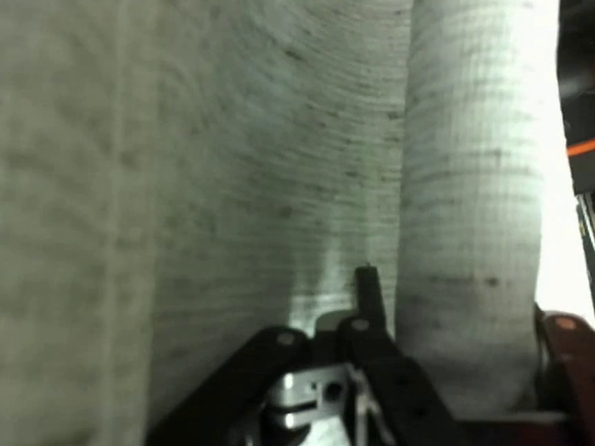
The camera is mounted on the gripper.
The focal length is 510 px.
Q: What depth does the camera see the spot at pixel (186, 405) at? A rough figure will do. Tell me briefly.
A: The depth of the spot at pixel (186, 405) is 10 centimeters.
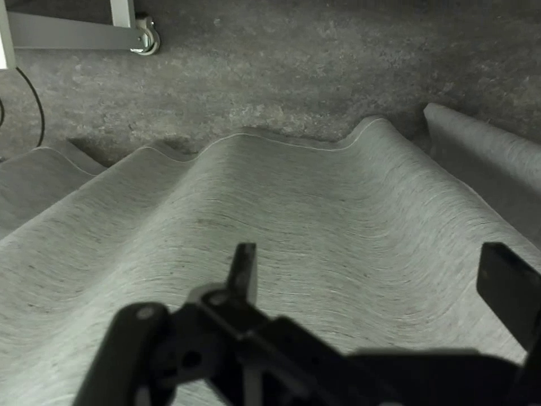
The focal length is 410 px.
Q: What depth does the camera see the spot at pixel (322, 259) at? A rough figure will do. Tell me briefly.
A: The depth of the spot at pixel (322, 259) is 56 centimeters.
